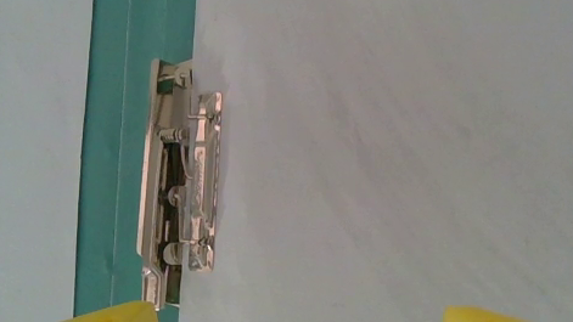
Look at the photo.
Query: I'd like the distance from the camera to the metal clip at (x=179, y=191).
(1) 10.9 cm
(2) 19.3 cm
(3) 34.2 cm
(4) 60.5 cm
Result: 2
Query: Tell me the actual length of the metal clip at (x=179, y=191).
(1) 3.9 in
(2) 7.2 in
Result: 1
